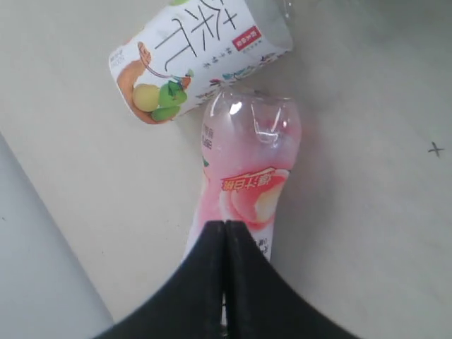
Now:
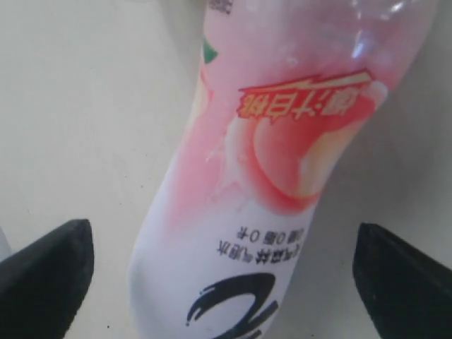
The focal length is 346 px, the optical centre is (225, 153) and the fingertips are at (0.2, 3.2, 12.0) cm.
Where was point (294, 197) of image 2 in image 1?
[255, 222]
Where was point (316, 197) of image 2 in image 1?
[269, 222]
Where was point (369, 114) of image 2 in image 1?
[282, 182]
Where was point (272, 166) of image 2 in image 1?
[241, 209]
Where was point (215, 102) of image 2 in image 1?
[212, 183]
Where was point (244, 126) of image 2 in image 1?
[226, 194]
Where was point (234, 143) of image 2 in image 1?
[223, 201]
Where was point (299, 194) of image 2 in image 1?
[258, 221]
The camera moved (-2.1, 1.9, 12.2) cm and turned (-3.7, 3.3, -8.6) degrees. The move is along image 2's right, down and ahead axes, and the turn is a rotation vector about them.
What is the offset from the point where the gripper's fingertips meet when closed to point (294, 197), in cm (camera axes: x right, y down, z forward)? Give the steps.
Same point in image 1: (255, 222)
Lens distortion: small
Corrected for the turn = (255, 222) rotated by (3.7, -3.3, 8.6) degrees = (226, 201)
Disparity in x = 226 - 294 = -68 px
Pixels from centre = 226 - 225 = 1 px
Depth = (focal length * move right - pixels from centre * move ahead) / disparity = (346 * (-2.1) - 1 * 12.2) / (-68) = (-726.6 - 12.2) / (-68) = -738.8 / (-68) = 10.9 cm
Right of the camera = (x - centre x) * depth / focal length = (294 - 225) * 10.9 / 346 = 2.2 cm
Down from the camera = (y - centre y) * depth / focal length = (197 - 153) * 10.9 / 346 = 1.4 cm
From the fingertips = (right, down, depth) - fingertips = (2.2, 1.4, 10.9) - (0.2, 3.2, 12.0) = (2.0, -1.8, -1.1) cm
Is that point where the fingertips would close? no
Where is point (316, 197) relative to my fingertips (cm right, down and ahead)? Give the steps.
Same point in image 1: (269, 222)
Lens distortion: small
Corrected for the turn = (269, 222) rotated by (3.7, -3.3, 8.6) degrees = (240, 203)
Disparity in x = 240 - 316 = -76 px
Pixels from centre = 240 - 225 = 15 px
Depth = (focal length * move right - pixels from centre * move ahead) / disparity = (346 * (-2.1) - 15 * 12.2) / (-76) = (-726.6 - 183) / (-76) = -909.6 / (-76) = 12.0 cm
Right of the camera = (x - centre x) * depth / focal length = (316 - 225) * 12.0 / 346 = 3.2 cm
Down from the camera = (y - centre y) * depth / focal length = (197 - 153) * 12.0 / 346 = 1.5 cm
From the fingertips = (right, down, depth) - fingertips = (3.2, 1.5, 12.0) - (0.2, 3.2, 12.0) = (3.0, -1.7, 0.0) cm
Is that point where the fingertips would close? maybe
